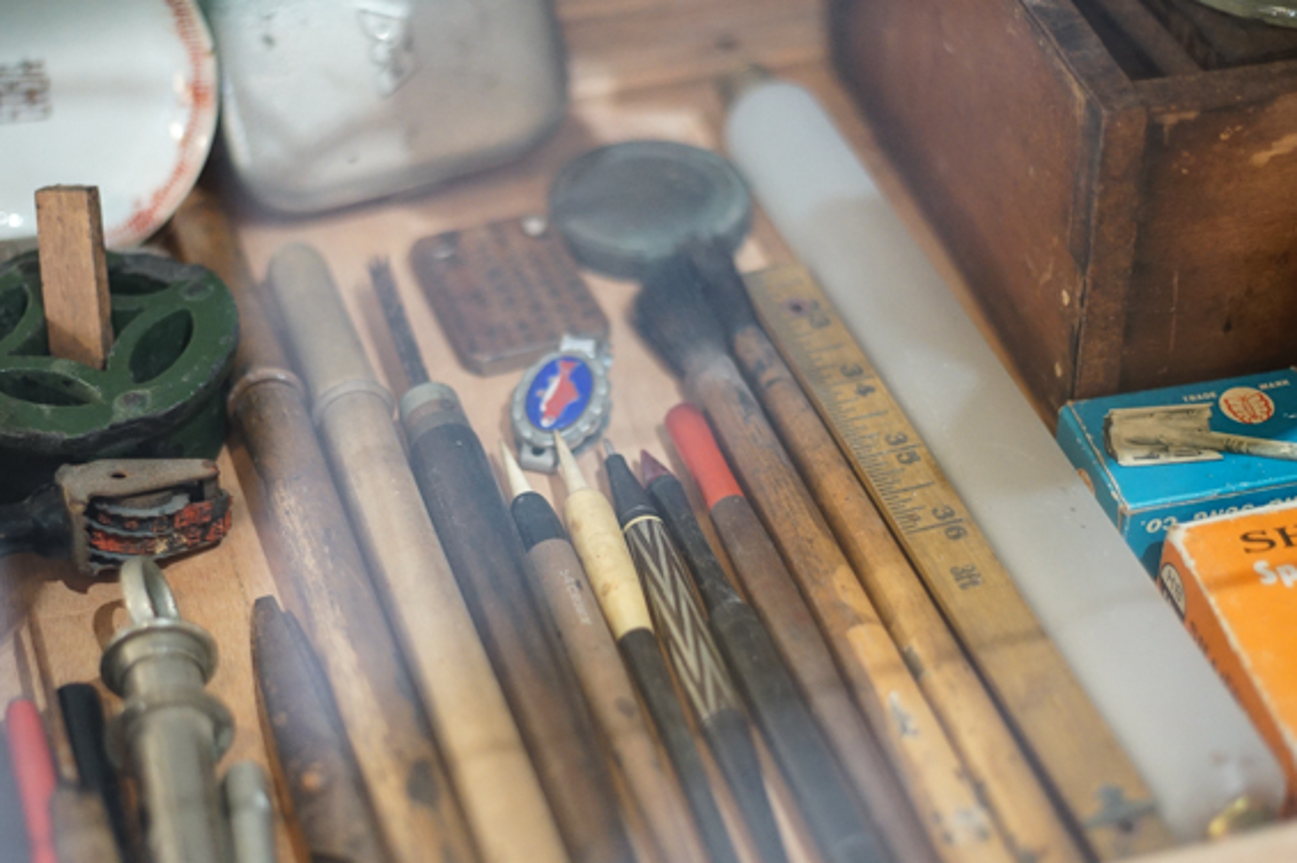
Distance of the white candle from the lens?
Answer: 58.0 centimetres.
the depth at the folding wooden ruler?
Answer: 56.0 centimetres.
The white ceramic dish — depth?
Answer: 66.2 centimetres.
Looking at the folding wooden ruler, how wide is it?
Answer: 1.7 centimetres.
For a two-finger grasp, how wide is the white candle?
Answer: 2.4 centimetres.
